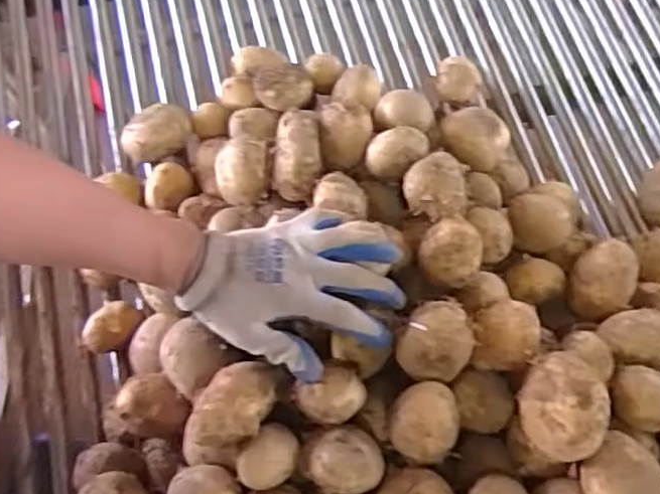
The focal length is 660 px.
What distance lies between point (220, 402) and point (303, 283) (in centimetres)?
10.9

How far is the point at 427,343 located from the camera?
51.9 centimetres

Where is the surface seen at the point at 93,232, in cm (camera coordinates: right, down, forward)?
(-17.0, -1.1, 48.9)

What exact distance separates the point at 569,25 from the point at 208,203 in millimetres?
519

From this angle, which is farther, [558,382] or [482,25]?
[482,25]

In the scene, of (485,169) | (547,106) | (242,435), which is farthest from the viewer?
(547,106)

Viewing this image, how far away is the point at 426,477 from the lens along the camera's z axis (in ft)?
1.66

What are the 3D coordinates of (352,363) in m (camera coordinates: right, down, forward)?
(0.019, 0.097, 0.556)

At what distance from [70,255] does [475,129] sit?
39.2cm

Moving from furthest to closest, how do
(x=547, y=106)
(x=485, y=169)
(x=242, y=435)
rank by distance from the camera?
1. (x=547, y=106)
2. (x=485, y=169)
3. (x=242, y=435)

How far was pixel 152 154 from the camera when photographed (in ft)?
2.27

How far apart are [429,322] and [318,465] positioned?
0.14 meters

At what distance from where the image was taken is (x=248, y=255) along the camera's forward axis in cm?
53.4

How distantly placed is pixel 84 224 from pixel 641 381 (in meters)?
0.43

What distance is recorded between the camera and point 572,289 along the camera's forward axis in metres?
0.59

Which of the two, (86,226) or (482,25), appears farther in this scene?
(482,25)

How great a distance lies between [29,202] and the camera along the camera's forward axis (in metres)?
0.46

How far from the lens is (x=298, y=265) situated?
530 millimetres

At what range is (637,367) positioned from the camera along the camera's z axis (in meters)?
0.51

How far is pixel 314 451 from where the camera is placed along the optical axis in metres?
0.51

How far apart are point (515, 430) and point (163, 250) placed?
1.028ft

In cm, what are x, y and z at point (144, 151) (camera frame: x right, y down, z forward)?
(-19.1, -10.0, 69.1)

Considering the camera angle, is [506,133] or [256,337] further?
[506,133]
